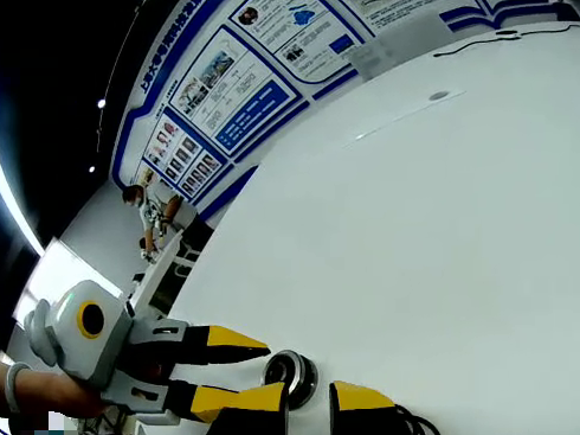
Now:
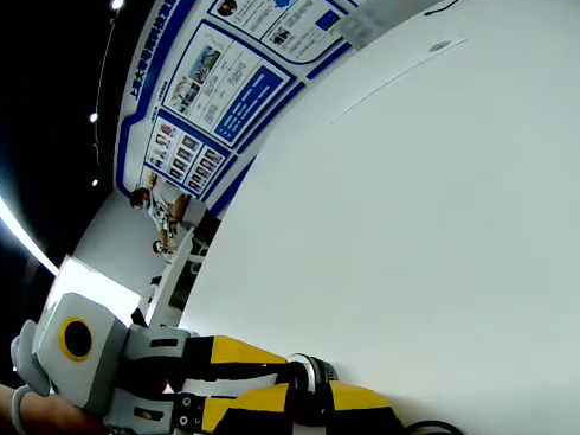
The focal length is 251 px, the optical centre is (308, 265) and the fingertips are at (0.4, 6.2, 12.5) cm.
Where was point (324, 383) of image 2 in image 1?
[312, 379]
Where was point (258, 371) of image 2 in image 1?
[245, 355]
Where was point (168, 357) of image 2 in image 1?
[170, 341]
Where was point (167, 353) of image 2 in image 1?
[169, 338]
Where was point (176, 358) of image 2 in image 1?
[177, 342]
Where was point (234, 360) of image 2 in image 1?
[228, 344]
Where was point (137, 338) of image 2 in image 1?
[141, 326]
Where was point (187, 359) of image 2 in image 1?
[185, 344]
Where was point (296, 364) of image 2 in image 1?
[286, 359]
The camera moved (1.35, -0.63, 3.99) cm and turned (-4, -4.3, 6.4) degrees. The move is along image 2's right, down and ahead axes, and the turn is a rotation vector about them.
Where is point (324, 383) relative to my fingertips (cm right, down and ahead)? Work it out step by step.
Same point in image 1: (312, 379)
Lens distortion: too large to triangulate
Depth: about 12.3 cm
Right of the camera: about 0.9 cm
Down from the camera: about 6.3 cm
Offset = (right, down, depth) - fingertips = (0.9, 6.3, 12.3) - (0.4, 6.2, 12.5) = (0.5, 0.1, -0.2) cm
Is that point where the fingertips would close? yes
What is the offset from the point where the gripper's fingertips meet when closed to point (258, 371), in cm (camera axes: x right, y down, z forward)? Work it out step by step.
Same point in image 1: (245, 355)
Lens distortion: small
Without the rotation = (245, 355) rotated by (4, 4.3, -6.4) degrees = (275, 340)
Parallax in y = 340 - 371 = -31 px
Pixels from centre = 340 - 265 = 75 px
Depth = (focal length * move down - pixels from centre * move ahead) / parallax = (251 * (-0.63) - 75 * 3.99) / (-31) = (-158.13 - 299.25) / (-31) = -457.38 / (-31) = 14.8 cm
Right of the camera: about -3.2 cm
Down from the camera: about 6.7 cm
Offset = (right, down, depth) - fingertips = (-3.2, 6.7, 14.8) - (0.4, 6.2, 12.5) = (-3.6, 0.5, 2.3) cm
Is that point where the fingertips would close? no
